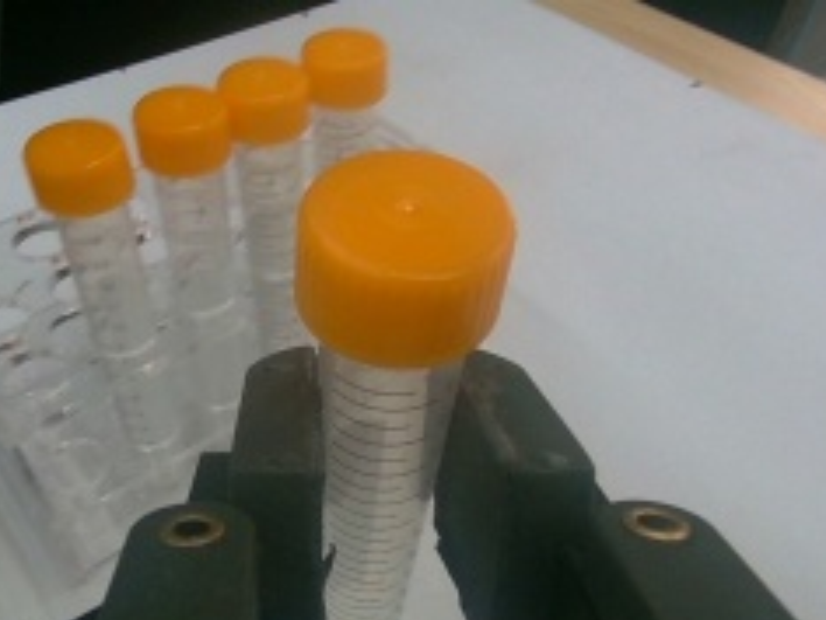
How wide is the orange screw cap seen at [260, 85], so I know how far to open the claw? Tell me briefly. Around 1.8 cm, I'd say.
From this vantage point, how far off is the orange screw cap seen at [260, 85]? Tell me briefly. Roughly 16.7 cm.
